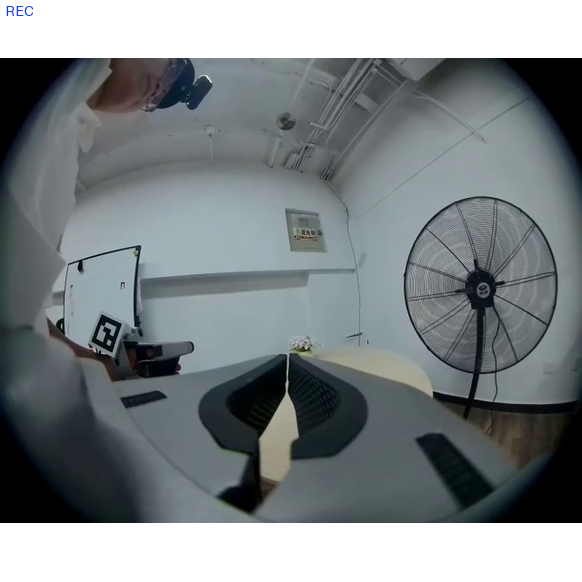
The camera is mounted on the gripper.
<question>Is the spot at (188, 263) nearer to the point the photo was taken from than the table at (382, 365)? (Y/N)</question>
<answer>N.</answer>
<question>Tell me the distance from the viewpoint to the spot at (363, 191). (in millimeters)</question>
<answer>1448 mm.</answer>
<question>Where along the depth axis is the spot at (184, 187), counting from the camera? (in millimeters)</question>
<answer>1140 mm.</answer>
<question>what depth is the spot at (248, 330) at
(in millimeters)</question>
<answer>1273 mm.</answer>
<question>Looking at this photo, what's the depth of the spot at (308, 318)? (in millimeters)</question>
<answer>1511 mm.</answer>
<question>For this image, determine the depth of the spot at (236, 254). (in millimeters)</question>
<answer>1222 mm.</answer>
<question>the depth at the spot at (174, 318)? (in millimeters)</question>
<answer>1041 mm.</answer>
